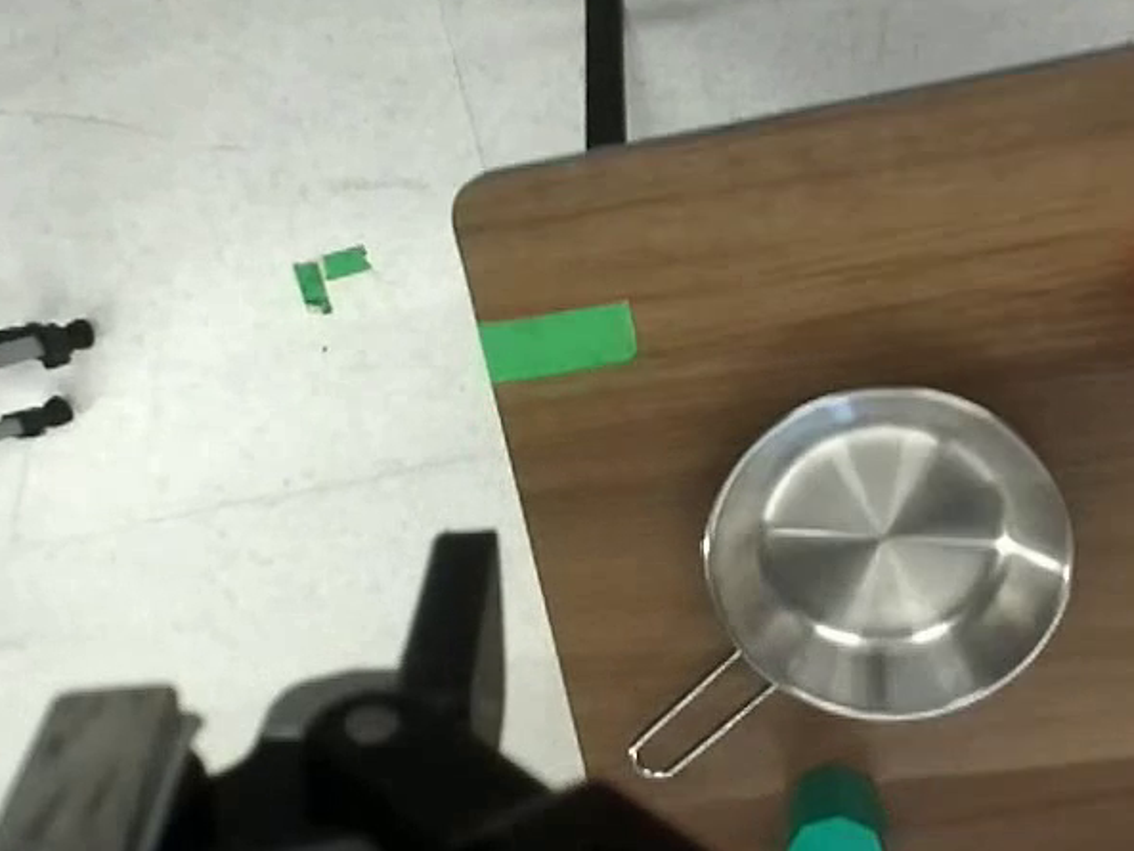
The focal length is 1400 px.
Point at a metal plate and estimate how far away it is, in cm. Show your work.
Location: (888, 534)
Opposite edges: (704, 553), (1071, 553)
Size in the image = 1071 - 704 = 367 px
Real size ≈ 14.0 cm
Distance = focal length × real size / size in the image = 1400 × 14.0 / 367 = 53.4 cm
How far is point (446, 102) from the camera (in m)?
1.230
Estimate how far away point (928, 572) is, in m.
0.562
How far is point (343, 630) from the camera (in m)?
1.412
